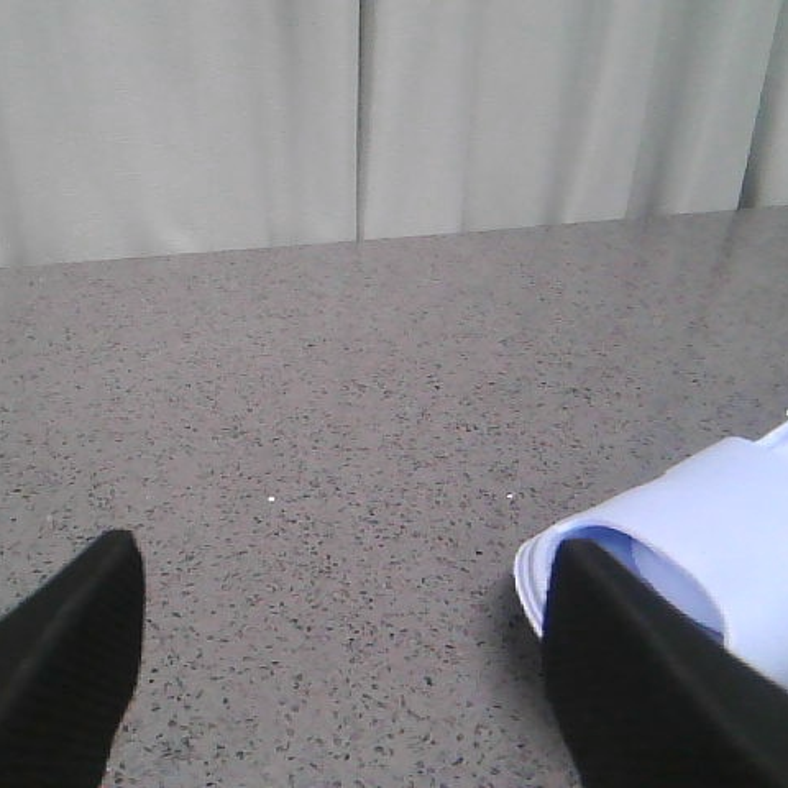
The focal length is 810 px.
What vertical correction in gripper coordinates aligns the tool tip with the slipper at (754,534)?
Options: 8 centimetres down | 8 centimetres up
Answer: 8 centimetres down
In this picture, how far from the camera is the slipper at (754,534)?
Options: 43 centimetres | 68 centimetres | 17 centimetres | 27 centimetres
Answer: 27 centimetres
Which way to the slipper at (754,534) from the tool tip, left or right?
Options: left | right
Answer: right
